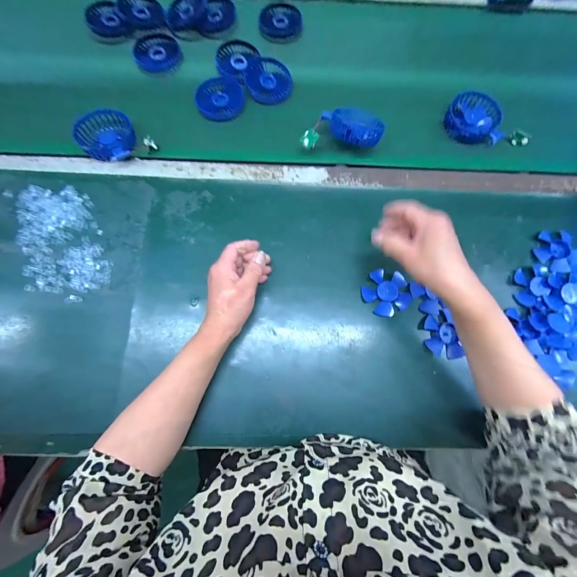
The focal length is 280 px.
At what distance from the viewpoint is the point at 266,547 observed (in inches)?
8.06

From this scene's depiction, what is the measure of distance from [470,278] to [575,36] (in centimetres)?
72.5

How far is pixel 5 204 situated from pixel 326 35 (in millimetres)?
659

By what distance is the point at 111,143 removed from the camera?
45.5 cm

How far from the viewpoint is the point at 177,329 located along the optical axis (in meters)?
0.404

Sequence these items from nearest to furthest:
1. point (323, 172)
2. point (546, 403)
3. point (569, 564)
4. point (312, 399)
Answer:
1. point (569, 564)
2. point (546, 403)
3. point (312, 399)
4. point (323, 172)

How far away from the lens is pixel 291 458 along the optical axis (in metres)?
0.305

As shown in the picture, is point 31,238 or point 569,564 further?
point 31,238

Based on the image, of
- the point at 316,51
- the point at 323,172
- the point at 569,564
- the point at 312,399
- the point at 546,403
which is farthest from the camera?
the point at 316,51

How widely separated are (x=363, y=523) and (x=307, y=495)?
5.0 centimetres

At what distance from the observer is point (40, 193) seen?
431mm

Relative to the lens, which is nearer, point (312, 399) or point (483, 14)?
point (312, 399)

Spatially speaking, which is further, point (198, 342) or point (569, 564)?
point (198, 342)

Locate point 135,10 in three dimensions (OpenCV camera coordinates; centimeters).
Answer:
(-29.0, -52.7, 53.3)

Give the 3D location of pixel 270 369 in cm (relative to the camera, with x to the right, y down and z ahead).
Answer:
(-2.6, 11.5, 39.6)

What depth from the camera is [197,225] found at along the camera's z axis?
1.452ft

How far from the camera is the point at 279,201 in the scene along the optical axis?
456 mm

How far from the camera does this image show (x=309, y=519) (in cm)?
23.3

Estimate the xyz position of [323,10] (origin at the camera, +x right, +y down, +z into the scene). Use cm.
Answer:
(6.8, -54.6, 55.4)

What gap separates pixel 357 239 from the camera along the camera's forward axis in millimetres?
446

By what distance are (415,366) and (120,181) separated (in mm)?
537

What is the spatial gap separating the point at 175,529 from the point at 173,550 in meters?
0.015

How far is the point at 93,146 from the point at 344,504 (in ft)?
1.905
